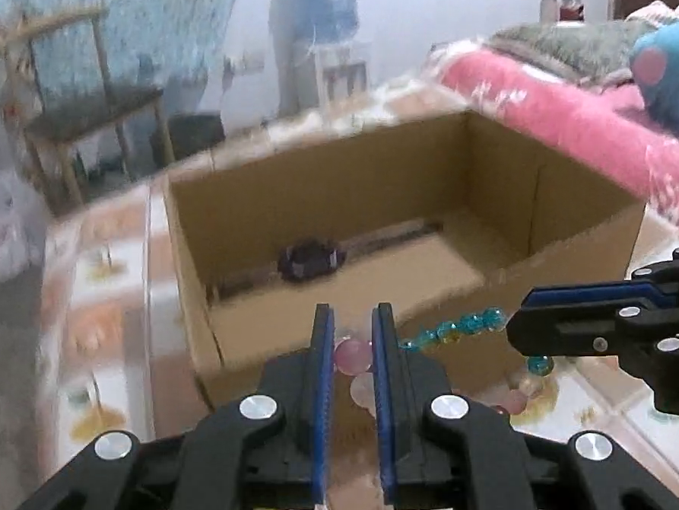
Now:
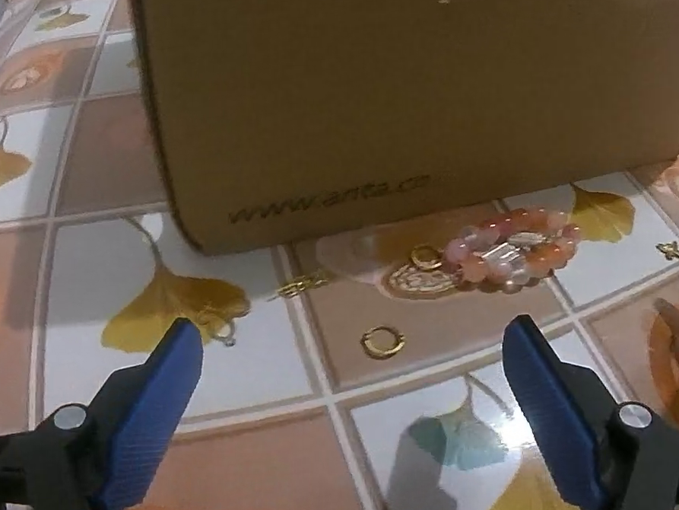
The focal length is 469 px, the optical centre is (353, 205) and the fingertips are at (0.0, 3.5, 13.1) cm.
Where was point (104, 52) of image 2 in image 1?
[152, 307]
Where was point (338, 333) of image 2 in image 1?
out of view
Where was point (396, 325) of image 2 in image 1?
[381, 507]
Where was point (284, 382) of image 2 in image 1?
out of view
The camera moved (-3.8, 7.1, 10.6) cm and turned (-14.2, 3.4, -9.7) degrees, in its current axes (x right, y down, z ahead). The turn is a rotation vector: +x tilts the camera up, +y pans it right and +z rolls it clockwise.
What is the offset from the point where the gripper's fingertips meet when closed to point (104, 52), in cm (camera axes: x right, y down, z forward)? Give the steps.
In image 1: (152, 307)
Lens distortion: too large to triangulate
Depth ≈ 27.9 cm
Right of the camera ≈ -17.2 cm
Down from the camera ≈ -10.5 cm
From the fingertips = (right, down, depth) − fingertips = (-17.2, -10.5, 27.9) − (0.0, 3.5, 13.1) = (-17.2, -14.0, 14.8) cm
Is that point where the fingertips would close? no
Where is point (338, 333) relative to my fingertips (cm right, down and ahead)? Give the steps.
In image 1: out of view, so can't triangulate
Depth ≈ 15.2 cm
Right of the camera ≈ -0.5 cm
Down from the camera ≈ 4.3 cm
From the fingertips = (right, down, depth) − fingertips = (-0.5, 4.3, 15.2) − (0.0, 3.5, 13.1) = (-0.5, 0.8, 2.1) cm
Is that point where the fingertips would close? no
